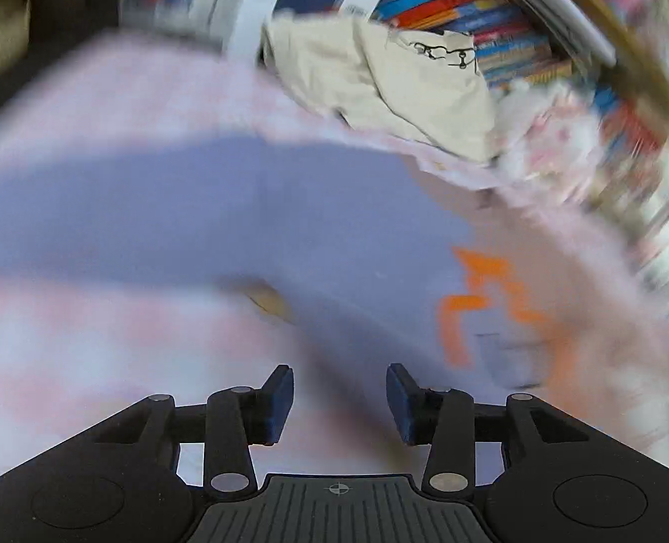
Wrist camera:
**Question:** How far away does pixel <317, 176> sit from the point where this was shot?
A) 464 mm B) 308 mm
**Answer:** B

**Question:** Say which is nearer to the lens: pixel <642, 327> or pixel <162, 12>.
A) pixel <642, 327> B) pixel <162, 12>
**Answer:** B

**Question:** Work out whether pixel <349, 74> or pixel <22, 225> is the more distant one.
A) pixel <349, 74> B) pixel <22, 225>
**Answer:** A

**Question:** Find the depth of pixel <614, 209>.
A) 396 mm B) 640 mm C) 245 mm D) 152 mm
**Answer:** B

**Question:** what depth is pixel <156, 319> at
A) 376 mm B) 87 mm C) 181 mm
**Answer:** C

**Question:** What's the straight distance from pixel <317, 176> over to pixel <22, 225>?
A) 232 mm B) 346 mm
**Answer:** A

